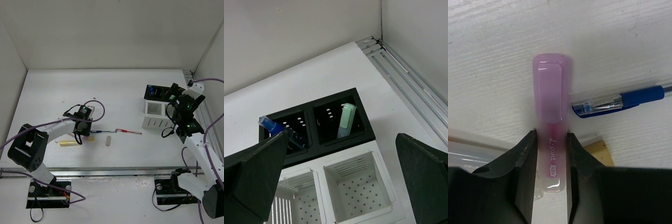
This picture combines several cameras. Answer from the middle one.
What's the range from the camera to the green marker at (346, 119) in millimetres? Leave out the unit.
330

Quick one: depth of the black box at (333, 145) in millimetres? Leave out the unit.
282

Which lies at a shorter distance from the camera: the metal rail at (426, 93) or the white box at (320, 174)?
white box

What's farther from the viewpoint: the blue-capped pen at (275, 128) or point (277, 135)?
blue-capped pen at (275, 128)

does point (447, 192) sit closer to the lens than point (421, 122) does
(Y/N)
Y

